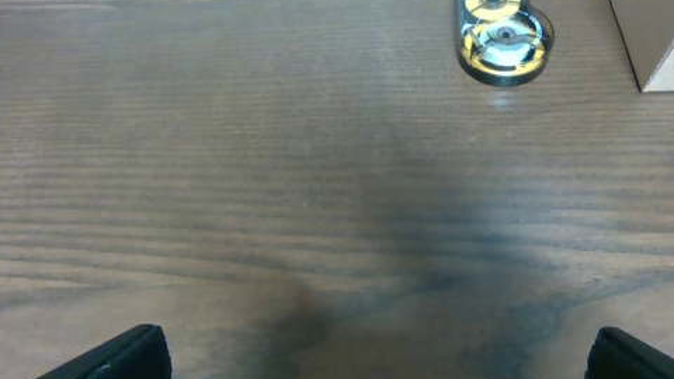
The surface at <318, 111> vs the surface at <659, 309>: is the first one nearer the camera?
No.
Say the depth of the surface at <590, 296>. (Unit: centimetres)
Close to 16.7 cm.
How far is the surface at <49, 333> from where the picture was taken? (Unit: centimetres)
It's 19.6 cm away.
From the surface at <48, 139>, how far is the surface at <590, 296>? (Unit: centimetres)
They're about 26.8 cm apart.
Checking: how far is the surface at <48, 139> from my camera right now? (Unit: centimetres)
Around 24.8 cm.
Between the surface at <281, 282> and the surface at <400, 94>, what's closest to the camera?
The surface at <281, 282> is in front.
